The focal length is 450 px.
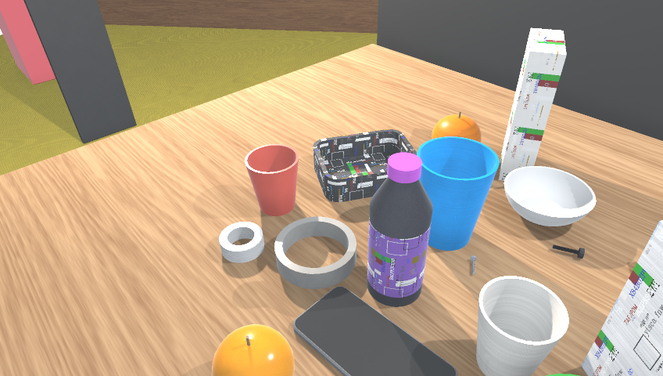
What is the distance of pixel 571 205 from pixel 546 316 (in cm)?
24.1

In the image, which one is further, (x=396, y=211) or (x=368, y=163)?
(x=368, y=163)

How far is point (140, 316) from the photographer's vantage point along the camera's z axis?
47.1cm

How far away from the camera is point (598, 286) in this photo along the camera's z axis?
488 mm

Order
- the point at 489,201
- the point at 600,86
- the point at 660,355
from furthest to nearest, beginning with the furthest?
the point at 600,86 → the point at 489,201 → the point at 660,355

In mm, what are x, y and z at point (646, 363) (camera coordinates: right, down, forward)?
(234, 130, 336)

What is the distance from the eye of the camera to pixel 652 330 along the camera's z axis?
1.072 feet

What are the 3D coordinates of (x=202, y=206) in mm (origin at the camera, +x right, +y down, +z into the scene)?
(-176, 25, 615)

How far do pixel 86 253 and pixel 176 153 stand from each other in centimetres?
22.9

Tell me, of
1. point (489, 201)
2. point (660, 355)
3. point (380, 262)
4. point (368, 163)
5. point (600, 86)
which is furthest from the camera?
point (600, 86)

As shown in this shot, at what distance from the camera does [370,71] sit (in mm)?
970

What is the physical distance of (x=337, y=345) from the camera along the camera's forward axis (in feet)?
1.41

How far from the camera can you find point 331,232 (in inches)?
21.77

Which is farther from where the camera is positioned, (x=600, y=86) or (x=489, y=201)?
(x=600, y=86)

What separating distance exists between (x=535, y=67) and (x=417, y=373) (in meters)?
0.38

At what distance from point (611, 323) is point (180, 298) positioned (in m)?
0.41

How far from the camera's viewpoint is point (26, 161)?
218.8 cm

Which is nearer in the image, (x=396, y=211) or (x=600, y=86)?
(x=396, y=211)

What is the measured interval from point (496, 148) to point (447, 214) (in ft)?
0.89

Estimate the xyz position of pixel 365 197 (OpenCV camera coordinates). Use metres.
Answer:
(0.047, 0.012, 0.620)

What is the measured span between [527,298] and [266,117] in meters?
0.55

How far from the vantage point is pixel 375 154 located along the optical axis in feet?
2.31

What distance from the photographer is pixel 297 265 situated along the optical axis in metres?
0.49
